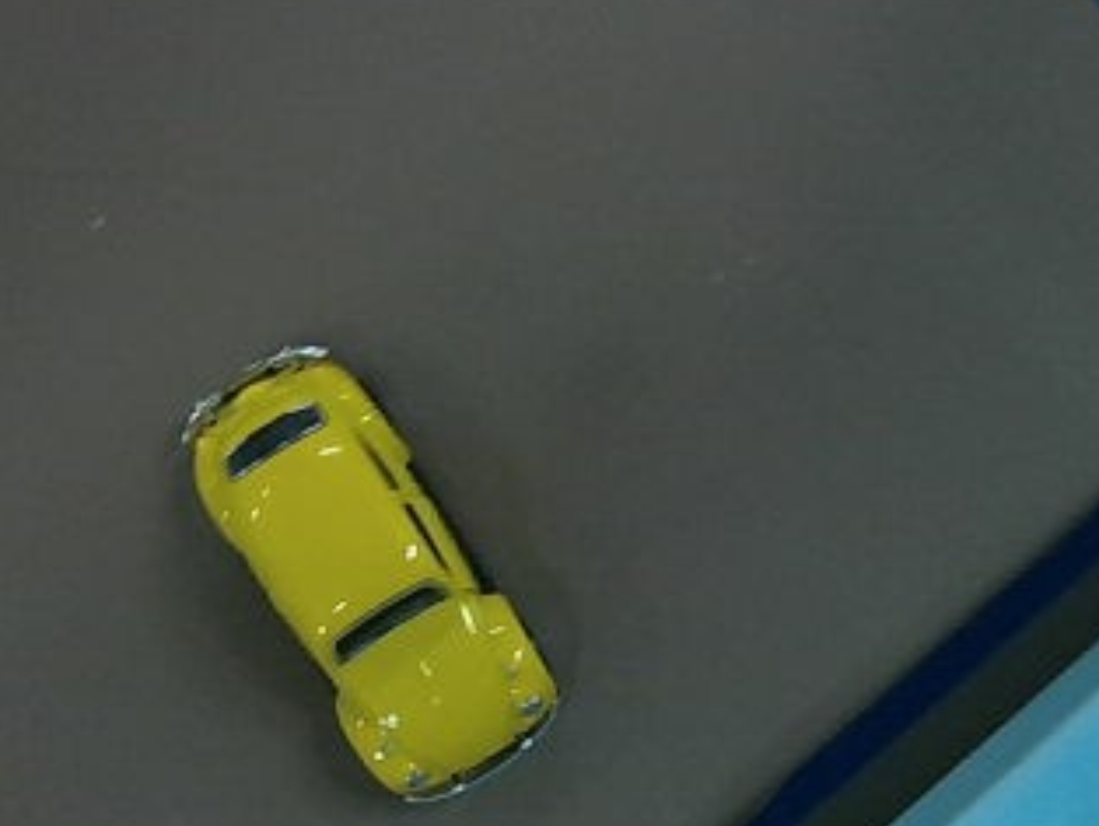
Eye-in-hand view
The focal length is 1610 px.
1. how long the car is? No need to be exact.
approximately 4 inches
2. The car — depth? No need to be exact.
approximately 14 inches
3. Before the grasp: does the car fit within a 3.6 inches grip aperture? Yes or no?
yes
